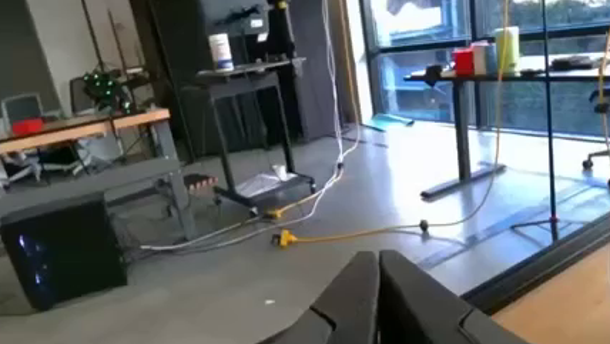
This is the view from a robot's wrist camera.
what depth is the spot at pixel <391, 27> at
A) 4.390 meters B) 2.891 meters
A) 4.390 meters
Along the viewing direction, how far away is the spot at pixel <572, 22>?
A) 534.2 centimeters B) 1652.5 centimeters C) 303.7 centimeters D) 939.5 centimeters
C) 303.7 centimeters
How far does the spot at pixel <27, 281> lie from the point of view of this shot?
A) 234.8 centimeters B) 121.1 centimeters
A) 234.8 centimeters
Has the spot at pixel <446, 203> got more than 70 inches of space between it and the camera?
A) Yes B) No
A) Yes
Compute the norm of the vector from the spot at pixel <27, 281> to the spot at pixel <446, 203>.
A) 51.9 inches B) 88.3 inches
B) 88.3 inches
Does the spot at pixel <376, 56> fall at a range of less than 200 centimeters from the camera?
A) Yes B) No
B) No
